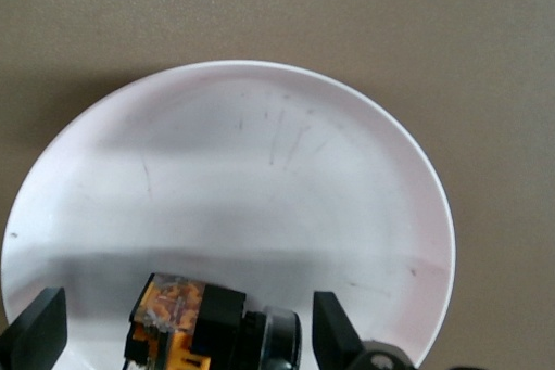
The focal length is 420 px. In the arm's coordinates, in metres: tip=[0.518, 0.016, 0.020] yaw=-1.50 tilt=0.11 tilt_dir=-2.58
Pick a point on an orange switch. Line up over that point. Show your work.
Orange switch: pixel (207, 331)
Where the gripper would land: (193, 269)
Gap right in the picture ≈ 0.005 m
Gap up in the picture ≈ -0.009 m
Picture right, in the arm's axes = (cos(yaw), sin(yaw)) = (cos(-1.50), sin(-1.50)) = (0.071, -0.997)
Picture up, in the arm's axes = (-sin(yaw), cos(yaw)) = (0.997, 0.071)
Move = gap right × picture right + gap up × picture up = 0.005 × (0.071, -0.997) + (-0.009) × (0.997, 0.071) = (-0.009, -0.006) m
New position = tip + move = (0.518, 0.016) + (-0.009, -0.006) = (0.509, 0.010) m
Distance to move = √((-0.009)² + (-0.006)²) = 0.011 m
Already lined up (within 0.02 m)? 0.011 < 0.02, so yes
